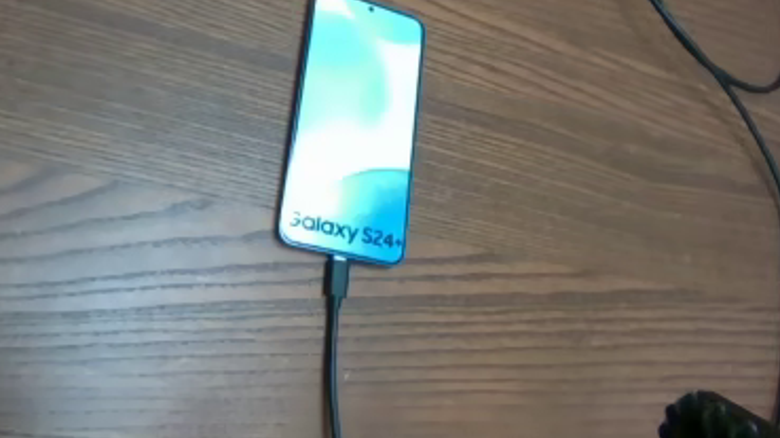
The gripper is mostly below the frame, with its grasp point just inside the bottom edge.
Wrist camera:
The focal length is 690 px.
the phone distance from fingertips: 29.9 centimeters.
